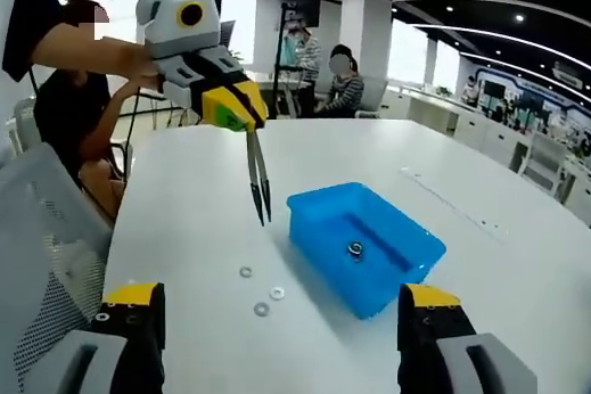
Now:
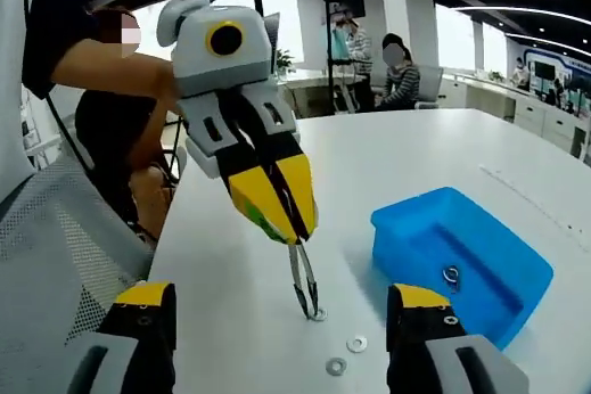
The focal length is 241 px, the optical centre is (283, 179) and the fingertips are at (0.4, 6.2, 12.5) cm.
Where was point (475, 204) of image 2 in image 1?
[379, 196]
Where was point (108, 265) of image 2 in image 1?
[75, 251]
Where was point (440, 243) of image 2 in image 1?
[349, 226]
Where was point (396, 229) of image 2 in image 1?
[310, 212]
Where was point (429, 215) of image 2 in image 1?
[341, 204]
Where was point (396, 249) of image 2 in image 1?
[309, 228]
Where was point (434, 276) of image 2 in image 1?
[340, 248]
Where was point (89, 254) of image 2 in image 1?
[58, 239]
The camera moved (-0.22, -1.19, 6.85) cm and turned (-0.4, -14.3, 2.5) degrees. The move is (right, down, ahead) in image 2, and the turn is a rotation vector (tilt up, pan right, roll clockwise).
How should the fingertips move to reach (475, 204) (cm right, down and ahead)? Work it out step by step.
In image 1: (379, 196)
Lens distortion: too large to triangulate
Depth: about 19.4 cm
Right of the camera: about 20.2 cm
Down from the camera: about 2.7 cm
From the fingertips = (right, down, depth) - fingertips = (20.2, 2.7, 19.4) - (0.4, 6.2, 12.5) = (19.8, -3.5, 6.9) cm
Between the fingers? no
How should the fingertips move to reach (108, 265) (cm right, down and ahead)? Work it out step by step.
In image 1: (75, 251)
Lens distortion: too large to triangulate
Depth: about 20.4 cm
Right of the camera: about -19.6 cm
Down from the camera: about 9.7 cm
From the fingertips = (right, down, depth) - fingertips = (-19.6, 9.7, 20.4) - (0.4, 6.2, 12.5) = (-20.0, 3.5, 7.9) cm
Between the fingers? no
